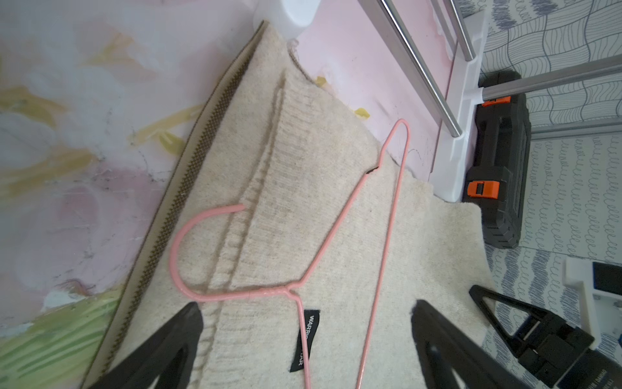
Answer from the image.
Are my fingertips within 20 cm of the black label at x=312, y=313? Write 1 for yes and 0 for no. 1
